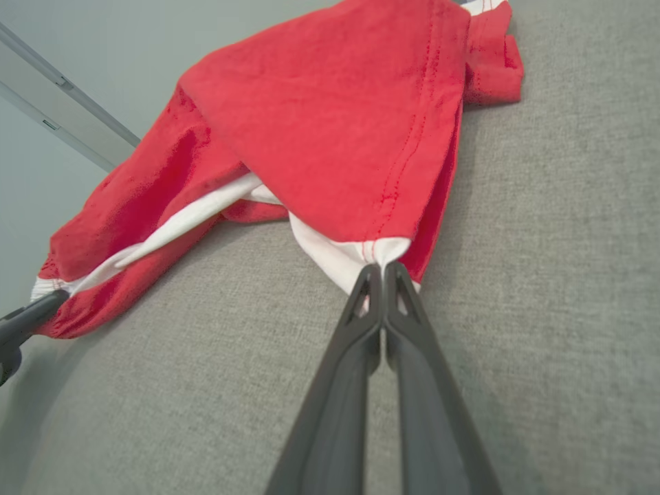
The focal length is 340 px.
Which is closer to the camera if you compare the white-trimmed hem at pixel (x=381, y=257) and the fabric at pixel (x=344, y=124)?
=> The white-trimmed hem
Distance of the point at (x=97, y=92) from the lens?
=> ~39.8 in
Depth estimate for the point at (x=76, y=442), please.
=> ~7.9 in
